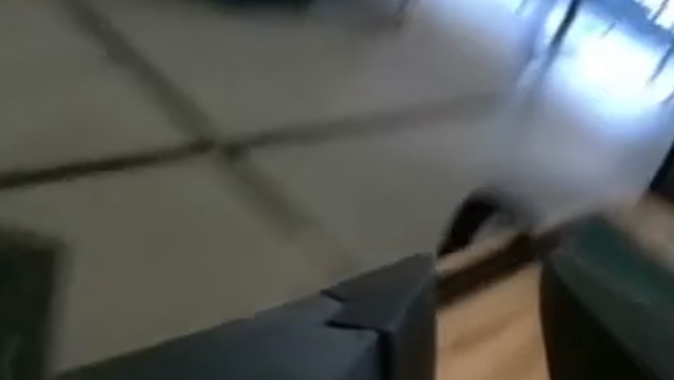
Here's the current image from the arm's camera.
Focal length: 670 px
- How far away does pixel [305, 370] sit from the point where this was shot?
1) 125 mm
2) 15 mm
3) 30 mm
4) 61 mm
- 4)
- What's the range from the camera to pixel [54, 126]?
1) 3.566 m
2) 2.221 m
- 2)
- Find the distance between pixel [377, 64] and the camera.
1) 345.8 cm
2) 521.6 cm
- 1)
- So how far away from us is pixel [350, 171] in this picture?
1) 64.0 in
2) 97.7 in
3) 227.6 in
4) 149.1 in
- 2)
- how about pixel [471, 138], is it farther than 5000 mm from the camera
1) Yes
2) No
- 2)
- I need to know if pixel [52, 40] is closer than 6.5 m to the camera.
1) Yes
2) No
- 1)
